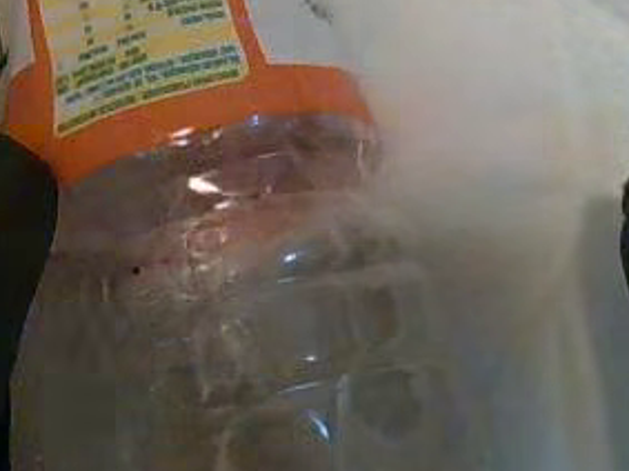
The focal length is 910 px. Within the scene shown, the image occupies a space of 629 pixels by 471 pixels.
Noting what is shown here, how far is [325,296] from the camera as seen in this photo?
0.103 metres

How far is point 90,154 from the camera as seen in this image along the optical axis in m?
0.100

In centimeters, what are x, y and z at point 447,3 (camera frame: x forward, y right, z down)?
(12.8, 1.9, -3.3)

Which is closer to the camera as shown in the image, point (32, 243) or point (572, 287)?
point (32, 243)

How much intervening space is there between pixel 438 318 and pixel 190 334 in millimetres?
37

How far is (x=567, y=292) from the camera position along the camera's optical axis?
120 mm

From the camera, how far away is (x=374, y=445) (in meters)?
0.102

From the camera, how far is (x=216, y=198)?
0.103m

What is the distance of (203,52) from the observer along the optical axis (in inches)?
4.06

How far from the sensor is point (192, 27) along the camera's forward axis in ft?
0.341

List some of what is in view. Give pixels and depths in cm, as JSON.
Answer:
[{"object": "empty orange-labelled plastic bottle", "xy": [150, 36], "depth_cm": 10.3}]

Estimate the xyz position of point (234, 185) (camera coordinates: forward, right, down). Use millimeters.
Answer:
(103, -9, -6)

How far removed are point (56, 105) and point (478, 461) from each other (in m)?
0.067

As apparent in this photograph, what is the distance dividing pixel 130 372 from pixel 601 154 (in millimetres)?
67

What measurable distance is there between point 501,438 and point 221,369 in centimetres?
4.0

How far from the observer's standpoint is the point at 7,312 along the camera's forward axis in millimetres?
83

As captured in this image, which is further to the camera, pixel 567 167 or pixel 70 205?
pixel 567 167
